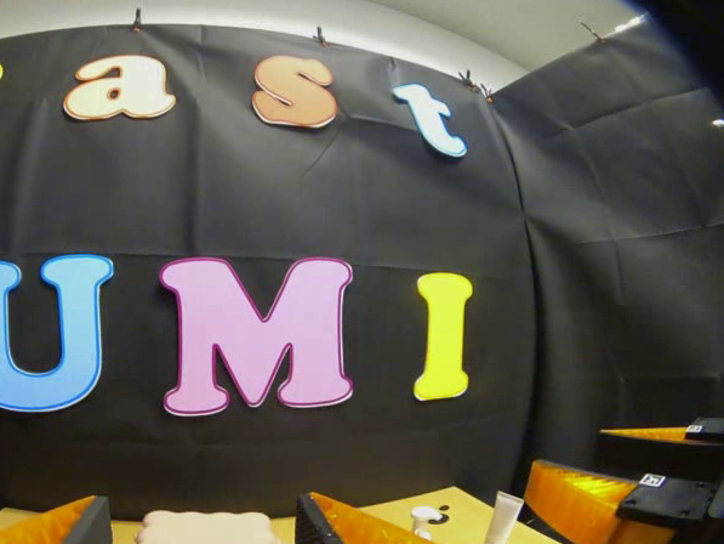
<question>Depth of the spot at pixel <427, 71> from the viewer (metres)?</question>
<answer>1.207 metres</answer>
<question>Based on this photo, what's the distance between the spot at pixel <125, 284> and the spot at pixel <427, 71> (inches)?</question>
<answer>48.8 inches</answer>
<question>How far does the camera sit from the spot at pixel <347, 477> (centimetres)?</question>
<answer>75.0 centimetres</answer>
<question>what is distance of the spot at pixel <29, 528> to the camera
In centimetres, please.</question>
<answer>6.4 centimetres</answer>
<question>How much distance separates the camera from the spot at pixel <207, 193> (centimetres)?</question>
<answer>69.3 centimetres</answer>
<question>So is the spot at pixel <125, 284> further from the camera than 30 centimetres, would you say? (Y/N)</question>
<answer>Y</answer>
